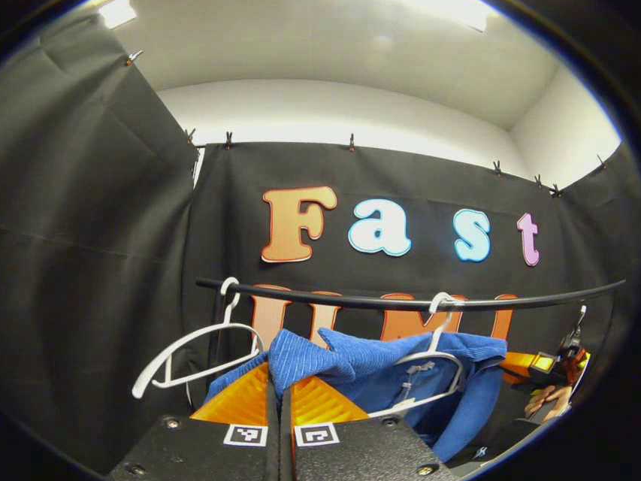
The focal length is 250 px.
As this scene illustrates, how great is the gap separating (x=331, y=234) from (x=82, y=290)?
2.538 feet

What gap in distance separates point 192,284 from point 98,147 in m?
0.594

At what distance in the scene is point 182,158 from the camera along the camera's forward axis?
2.610 feet

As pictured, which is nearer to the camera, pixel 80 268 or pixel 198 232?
pixel 80 268

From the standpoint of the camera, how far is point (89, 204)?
1.184 ft

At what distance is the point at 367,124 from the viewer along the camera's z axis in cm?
123.9

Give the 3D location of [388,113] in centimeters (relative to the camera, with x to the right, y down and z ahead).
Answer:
(45.9, -89.0, 126.3)

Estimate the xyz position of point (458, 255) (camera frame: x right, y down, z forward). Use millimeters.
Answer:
(514, 60, 780)

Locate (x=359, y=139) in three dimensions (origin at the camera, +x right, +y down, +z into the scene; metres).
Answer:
(0.184, -0.496, 0.957)

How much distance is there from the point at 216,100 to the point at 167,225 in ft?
3.910

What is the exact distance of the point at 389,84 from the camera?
1.413 meters

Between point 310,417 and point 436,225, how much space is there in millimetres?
876

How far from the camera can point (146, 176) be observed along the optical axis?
58.4cm

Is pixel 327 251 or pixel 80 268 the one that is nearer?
pixel 80 268

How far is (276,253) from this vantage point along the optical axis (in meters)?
0.790

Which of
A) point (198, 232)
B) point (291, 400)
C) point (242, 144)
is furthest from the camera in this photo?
point (242, 144)

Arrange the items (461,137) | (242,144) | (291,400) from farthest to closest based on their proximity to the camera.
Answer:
(461,137) → (242,144) → (291,400)

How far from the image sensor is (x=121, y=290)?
470 mm

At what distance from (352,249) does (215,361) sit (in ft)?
1.931

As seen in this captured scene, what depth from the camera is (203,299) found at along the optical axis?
738 mm

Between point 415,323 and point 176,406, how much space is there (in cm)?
92.8

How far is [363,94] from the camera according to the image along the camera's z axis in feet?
4.289

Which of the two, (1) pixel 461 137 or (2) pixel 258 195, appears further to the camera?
(1) pixel 461 137
